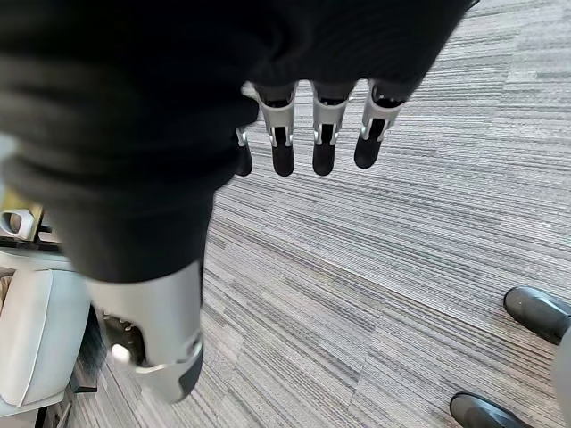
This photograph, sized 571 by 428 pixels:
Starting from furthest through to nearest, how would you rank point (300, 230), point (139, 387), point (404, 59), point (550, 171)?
point (139, 387), point (300, 230), point (550, 171), point (404, 59)

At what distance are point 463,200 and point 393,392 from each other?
1.286ft

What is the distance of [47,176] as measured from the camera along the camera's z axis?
0.145ft

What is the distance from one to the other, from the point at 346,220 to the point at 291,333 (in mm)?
318

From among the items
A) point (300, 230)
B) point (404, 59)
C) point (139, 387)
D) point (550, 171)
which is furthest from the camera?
point (139, 387)

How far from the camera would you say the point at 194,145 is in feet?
0.17

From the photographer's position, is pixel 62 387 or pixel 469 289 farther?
pixel 62 387

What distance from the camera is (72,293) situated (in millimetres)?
1193

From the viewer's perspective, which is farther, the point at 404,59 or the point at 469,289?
the point at 469,289

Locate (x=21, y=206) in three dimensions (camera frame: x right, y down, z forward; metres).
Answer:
(-0.904, -0.071, 1.005)

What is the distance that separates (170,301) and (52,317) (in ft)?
4.69

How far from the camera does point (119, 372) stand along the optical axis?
1235 millimetres

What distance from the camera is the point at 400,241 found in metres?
0.59

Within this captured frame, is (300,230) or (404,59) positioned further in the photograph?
(300,230)

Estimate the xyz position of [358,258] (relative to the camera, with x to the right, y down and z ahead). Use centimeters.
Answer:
(19.6, 7.3, 63.5)

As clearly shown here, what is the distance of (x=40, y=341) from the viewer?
1111mm

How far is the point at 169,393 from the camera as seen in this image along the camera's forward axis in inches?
3.24

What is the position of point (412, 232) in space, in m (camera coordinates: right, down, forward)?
(0.289, 0.013, 0.576)

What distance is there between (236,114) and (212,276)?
3.099 feet

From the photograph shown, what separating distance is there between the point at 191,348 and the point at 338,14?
0.08m

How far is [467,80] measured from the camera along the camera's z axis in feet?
1.87

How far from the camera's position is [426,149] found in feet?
1.95

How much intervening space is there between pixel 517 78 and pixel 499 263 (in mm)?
347
